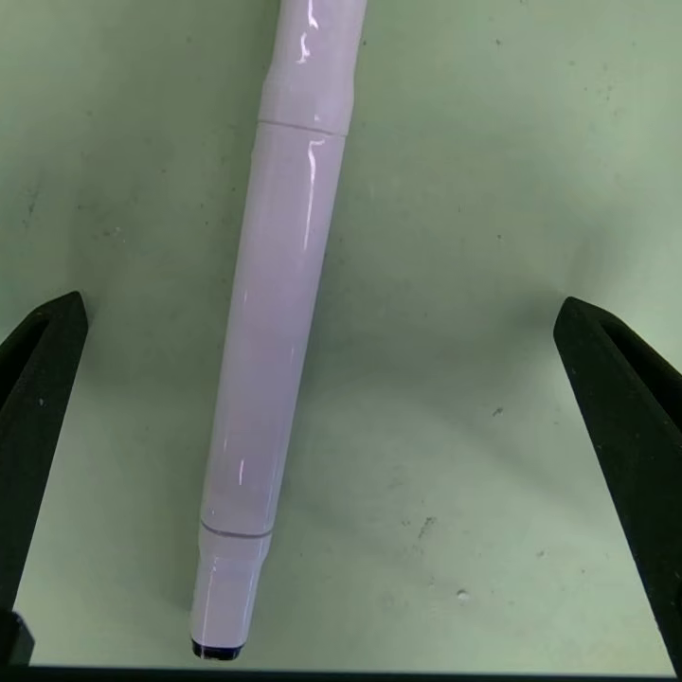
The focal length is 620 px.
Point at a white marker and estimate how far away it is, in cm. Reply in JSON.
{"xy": [310, 81], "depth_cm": 9.7}
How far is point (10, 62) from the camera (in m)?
0.107
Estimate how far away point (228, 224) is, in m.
0.117
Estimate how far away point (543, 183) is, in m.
0.116
